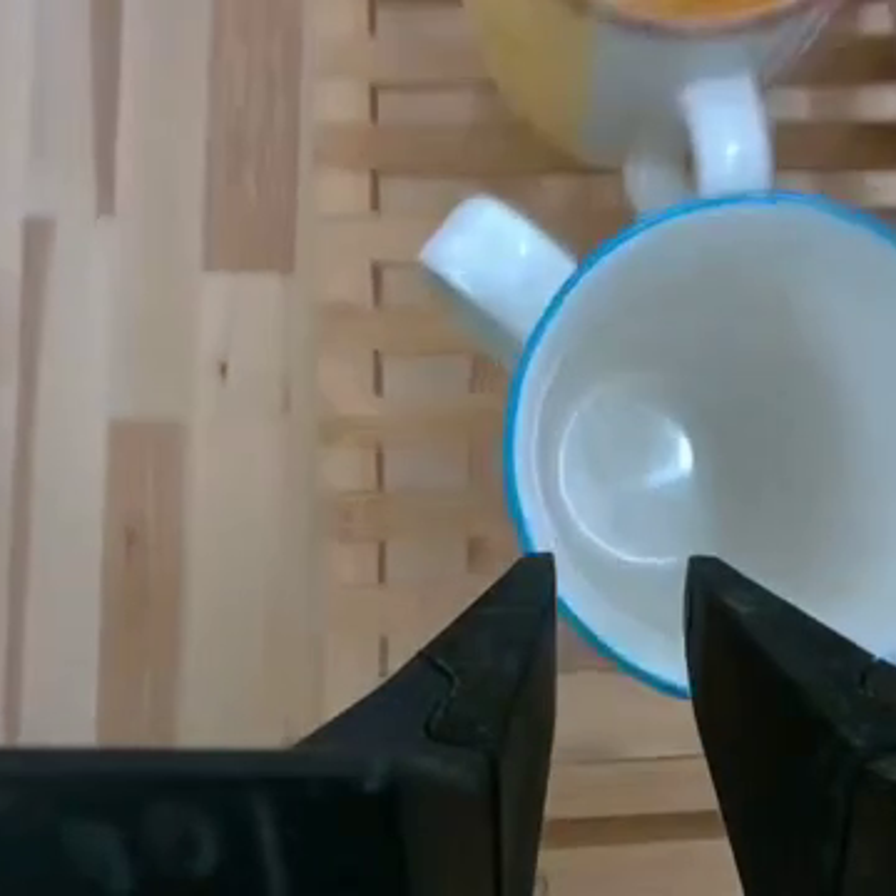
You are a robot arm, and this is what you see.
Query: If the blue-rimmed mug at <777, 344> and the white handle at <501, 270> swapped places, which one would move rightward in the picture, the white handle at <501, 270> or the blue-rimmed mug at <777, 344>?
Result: the white handle
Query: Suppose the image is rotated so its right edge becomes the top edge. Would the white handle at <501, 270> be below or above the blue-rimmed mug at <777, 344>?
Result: below
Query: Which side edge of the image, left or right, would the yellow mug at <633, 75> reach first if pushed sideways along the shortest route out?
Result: right
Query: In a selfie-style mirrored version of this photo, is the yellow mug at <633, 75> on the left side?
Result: yes
